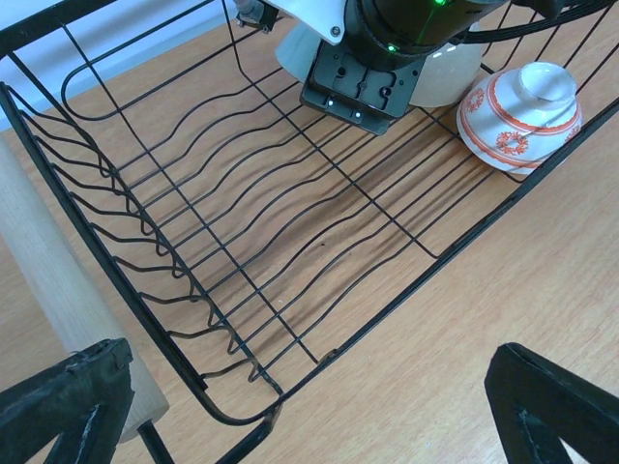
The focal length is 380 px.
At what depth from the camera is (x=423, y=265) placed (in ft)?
1.14

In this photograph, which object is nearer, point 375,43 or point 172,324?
point 375,43

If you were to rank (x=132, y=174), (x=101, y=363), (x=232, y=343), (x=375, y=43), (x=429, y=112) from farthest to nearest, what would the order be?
(x=429, y=112)
(x=132, y=174)
(x=232, y=343)
(x=375, y=43)
(x=101, y=363)

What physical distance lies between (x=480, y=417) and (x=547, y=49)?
428 millimetres

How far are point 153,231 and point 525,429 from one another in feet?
1.11

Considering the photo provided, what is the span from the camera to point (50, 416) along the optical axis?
6.6 centimetres

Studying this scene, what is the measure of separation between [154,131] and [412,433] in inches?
14.85

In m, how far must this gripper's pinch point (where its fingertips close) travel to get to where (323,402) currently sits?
0.23

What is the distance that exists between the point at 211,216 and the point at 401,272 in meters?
0.19

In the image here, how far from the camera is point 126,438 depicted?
0.12 meters

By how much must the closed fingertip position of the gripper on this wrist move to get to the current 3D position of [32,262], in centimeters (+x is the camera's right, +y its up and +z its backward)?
(-10.3, 2.1, -4.5)

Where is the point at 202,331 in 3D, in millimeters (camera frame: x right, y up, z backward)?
(-89, -87, -322)

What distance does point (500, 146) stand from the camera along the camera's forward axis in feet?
1.12

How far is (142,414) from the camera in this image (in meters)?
0.12

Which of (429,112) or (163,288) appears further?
(429,112)

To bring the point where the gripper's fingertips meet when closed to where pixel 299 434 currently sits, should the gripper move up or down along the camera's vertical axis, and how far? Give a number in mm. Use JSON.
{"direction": "down", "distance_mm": 126}

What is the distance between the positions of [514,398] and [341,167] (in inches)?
12.64

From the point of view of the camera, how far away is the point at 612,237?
0.36 metres

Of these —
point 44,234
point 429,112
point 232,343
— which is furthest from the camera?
point 429,112

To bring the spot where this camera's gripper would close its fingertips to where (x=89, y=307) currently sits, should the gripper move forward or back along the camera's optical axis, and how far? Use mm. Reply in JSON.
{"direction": "forward", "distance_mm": 39}

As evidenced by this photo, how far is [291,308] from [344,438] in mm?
109

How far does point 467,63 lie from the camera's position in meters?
0.36

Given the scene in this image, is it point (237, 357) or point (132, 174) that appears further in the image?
point (132, 174)

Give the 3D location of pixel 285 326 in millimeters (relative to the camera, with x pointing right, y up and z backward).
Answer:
(-18, -82, -321)

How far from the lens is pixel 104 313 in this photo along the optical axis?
5.35 inches

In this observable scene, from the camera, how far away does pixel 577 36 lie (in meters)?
0.46

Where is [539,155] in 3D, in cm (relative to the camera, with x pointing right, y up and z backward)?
(20.6, 6.6, -33.2)
